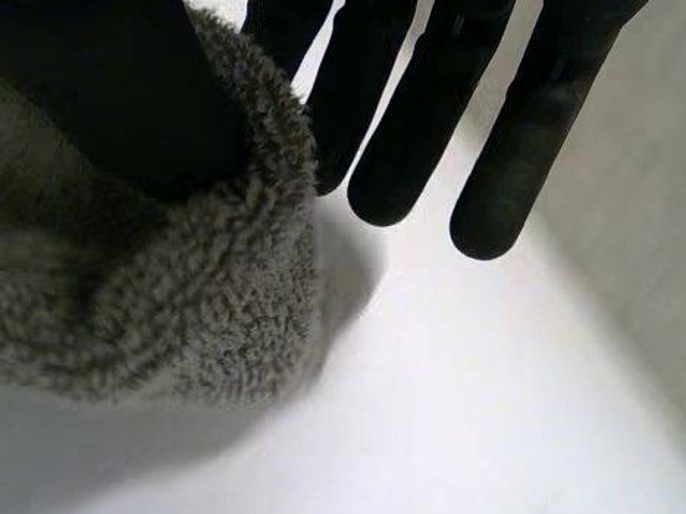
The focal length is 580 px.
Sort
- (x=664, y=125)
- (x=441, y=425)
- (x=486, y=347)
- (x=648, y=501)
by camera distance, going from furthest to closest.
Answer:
(x=664, y=125)
(x=648, y=501)
(x=486, y=347)
(x=441, y=425)

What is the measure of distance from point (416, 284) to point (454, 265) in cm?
8.0

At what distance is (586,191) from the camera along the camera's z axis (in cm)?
62.6

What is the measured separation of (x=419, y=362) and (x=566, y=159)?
0.40 meters

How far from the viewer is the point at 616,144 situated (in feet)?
1.99

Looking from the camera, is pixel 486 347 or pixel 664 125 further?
pixel 664 125

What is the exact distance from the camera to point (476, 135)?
0.67 metres

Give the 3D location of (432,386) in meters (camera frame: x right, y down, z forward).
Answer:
(0.048, 0.070, 0.318)

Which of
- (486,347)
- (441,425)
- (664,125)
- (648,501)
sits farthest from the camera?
(664,125)

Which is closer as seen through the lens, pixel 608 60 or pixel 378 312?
pixel 378 312

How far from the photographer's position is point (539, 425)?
402 mm

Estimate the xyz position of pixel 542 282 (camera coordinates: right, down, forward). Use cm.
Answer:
(21.0, 2.7, 62.6)

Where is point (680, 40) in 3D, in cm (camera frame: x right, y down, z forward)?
(32.5, -20.9, 56.7)

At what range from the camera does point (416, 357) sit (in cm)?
32.2

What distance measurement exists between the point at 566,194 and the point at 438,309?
330mm

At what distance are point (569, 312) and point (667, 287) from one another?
9.7 cm

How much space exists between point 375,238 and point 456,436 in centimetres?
12.4

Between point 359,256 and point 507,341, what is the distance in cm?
17.0

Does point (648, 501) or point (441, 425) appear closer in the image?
point (441, 425)

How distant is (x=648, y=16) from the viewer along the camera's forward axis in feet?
1.89

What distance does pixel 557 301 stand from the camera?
0.63 m

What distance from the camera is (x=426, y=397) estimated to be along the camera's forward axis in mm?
309

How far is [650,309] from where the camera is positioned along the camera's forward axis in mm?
614
